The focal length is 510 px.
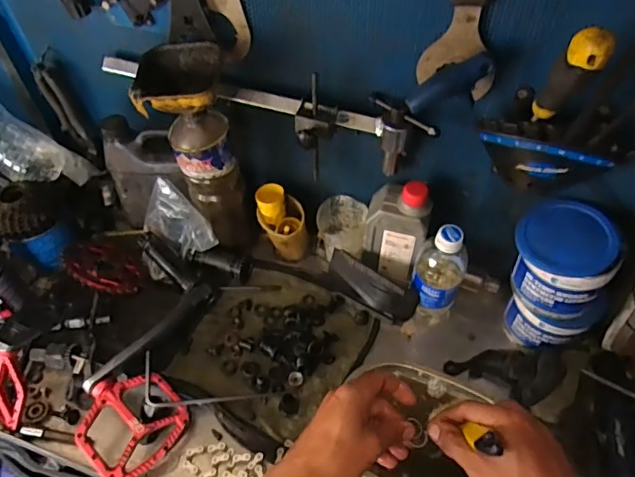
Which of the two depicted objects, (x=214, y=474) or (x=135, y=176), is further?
(x=135, y=176)

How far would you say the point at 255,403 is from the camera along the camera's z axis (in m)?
0.633

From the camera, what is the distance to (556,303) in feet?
1.890

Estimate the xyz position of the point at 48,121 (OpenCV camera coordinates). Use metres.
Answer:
(-0.428, -0.185, 0.804)

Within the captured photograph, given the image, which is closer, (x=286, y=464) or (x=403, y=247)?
(x=286, y=464)

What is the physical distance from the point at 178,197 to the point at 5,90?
343 millimetres

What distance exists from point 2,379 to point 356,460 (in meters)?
0.448

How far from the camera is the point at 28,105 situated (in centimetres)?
79.1

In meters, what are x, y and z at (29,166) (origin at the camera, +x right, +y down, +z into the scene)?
(-0.442, -0.111, 0.774)

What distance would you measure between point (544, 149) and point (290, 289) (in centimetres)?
38.9

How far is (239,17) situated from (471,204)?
14.12 inches

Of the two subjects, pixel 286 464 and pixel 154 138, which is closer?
pixel 286 464

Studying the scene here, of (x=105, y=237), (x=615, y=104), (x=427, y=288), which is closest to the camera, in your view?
(x=615, y=104)

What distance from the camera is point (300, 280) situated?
74.0 centimetres

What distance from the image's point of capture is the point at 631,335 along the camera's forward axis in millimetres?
582

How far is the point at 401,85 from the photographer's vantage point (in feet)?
1.784

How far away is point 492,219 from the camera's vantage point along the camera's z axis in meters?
0.709

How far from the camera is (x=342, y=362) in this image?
66.8 centimetres

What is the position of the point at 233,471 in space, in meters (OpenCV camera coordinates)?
(-0.096, 0.268, 0.580)

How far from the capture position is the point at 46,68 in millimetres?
715

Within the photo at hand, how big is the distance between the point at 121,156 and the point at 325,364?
395 mm

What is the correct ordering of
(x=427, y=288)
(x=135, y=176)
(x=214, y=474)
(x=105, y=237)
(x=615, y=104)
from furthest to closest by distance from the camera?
1. (x=105, y=237)
2. (x=135, y=176)
3. (x=427, y=288)
4. (x=214, y=474)
5. (x=615, y=104)

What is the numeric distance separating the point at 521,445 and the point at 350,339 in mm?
301
